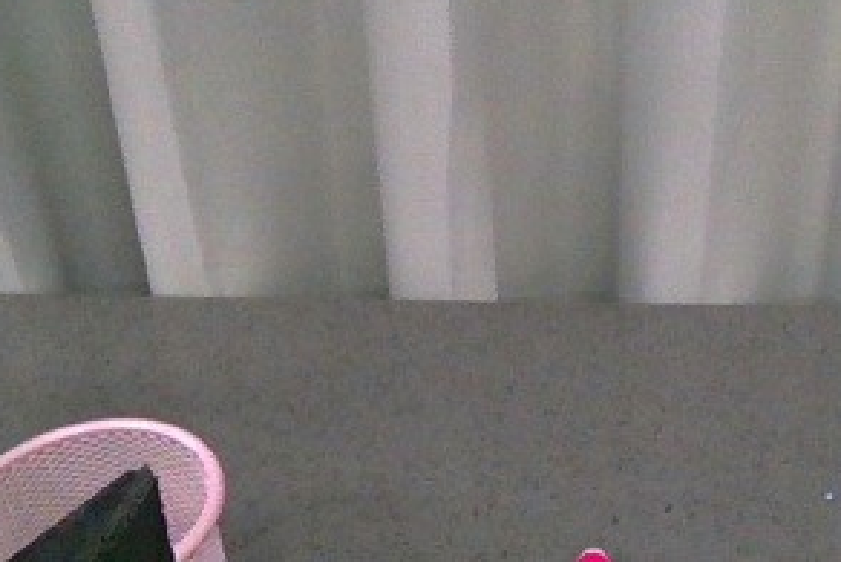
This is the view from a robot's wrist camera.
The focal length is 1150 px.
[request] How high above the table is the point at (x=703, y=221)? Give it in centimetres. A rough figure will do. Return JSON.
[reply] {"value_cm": 5}
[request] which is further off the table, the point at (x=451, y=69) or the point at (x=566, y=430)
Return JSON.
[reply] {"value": "point at (x=451, y=69)"}
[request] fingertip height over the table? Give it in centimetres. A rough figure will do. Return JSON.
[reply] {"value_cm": 28}
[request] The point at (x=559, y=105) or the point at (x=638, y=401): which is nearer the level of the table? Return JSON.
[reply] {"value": "point at (x=638, y=401)"}
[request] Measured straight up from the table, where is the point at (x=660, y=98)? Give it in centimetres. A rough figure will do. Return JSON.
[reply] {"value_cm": 12}
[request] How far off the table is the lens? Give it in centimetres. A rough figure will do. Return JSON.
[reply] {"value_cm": 35}
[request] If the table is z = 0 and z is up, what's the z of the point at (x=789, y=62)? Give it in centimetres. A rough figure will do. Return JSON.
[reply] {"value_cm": 13}
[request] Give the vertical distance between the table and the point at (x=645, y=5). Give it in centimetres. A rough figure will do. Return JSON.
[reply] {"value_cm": 17}
